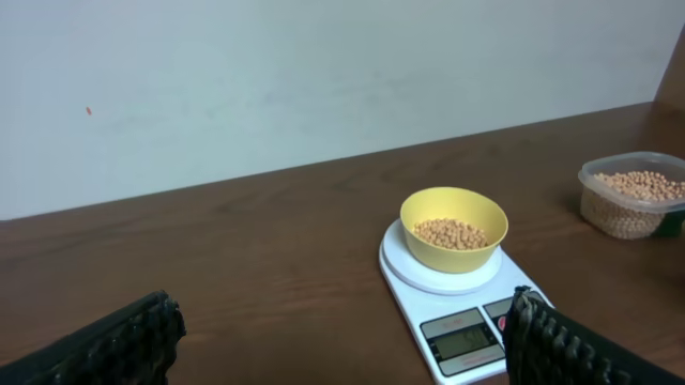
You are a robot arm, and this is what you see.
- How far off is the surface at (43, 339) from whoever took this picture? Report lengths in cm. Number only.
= 37.3
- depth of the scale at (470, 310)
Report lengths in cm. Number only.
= 35.9
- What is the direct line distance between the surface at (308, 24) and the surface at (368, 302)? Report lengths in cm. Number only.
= 44.0
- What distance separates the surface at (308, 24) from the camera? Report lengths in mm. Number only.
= 562
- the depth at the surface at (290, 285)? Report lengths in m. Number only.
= 0.425
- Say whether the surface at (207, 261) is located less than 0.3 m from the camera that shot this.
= No
